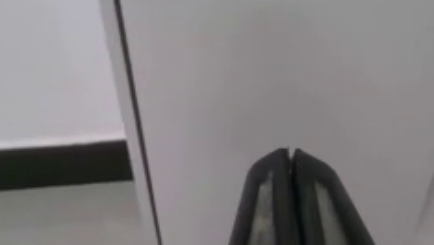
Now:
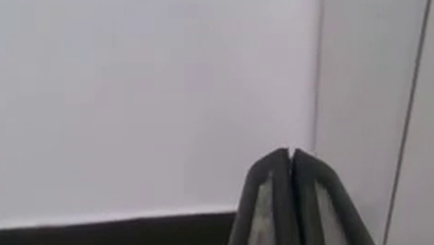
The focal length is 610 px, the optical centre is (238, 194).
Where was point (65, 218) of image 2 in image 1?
out of view
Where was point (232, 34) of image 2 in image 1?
out of view
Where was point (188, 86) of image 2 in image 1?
out of view
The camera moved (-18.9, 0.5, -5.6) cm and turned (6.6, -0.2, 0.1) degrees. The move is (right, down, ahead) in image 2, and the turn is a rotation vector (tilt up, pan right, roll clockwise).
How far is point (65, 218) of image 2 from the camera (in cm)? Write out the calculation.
In image 1: out of view, so can't triangulate
Estimated depth: about 73.8 cm
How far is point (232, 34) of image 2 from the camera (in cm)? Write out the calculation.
In image 1: out of view, so can't triangulate
Estimated depth: about 62.5 cm
